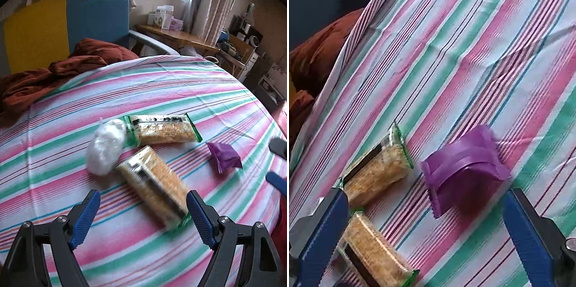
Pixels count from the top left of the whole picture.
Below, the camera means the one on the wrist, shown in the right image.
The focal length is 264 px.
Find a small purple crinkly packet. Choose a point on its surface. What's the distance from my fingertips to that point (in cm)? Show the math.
Where the fingertips would meet: at (426, 191), depth ≈ 12.9 cm
Small purple crinkly packet: at (463, 176), depth ≈ 17.7 cm
Ahead = object depth - fingertip depth = 17.7 - 12.9 = 4.8 cm
Right of the fingertips ≈ 2.5 cm
Down from the fingertips ≈ 0.3 cm
Distance = √(ahead² + right² + down²) = √(4.8² + 2.5² + 0.3²) = 5.4 cm
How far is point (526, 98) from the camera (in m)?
0.20
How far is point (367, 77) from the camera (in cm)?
36.8
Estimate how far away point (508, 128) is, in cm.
19.8
